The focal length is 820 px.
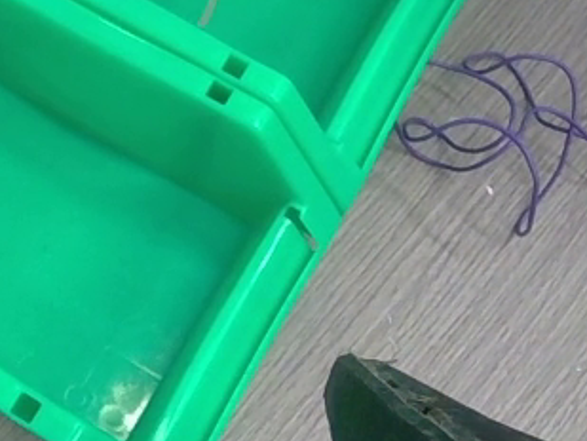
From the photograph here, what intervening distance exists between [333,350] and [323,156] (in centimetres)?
8.2

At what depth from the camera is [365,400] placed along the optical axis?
5.20 inches

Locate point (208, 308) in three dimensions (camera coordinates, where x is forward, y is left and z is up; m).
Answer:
(0.289, 0.030, -0.031)

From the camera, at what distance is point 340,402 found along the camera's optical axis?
0.144 metres

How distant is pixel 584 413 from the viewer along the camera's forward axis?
0.343m

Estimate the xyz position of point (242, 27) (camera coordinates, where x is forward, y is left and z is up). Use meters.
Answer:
(0.354, 0.023, 0.081)

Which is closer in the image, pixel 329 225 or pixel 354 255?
pixel 329 225

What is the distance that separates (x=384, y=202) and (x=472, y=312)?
55 millimetres

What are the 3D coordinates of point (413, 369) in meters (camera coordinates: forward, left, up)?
(0.331, -0.045, -0.058)

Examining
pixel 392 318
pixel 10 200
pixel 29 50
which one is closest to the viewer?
pixel 29 50

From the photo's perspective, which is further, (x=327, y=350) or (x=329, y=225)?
(x=327, y=350)

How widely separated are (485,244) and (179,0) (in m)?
0.161

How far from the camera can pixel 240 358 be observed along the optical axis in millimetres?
280

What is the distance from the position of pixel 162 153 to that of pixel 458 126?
132 millimetres

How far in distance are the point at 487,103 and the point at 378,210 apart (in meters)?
0.069

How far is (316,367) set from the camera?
1.060 feet

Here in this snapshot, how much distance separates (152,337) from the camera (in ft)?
1.012

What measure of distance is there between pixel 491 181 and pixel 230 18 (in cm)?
12.7

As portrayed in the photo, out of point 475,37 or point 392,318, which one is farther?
point 475,37

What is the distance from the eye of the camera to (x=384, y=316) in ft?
1.100

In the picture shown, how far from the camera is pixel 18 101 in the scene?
0.323 metres

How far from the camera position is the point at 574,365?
347 mm

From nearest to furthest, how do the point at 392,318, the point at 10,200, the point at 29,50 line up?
the point at 29,50
the point at 10,200
the point at 392,318
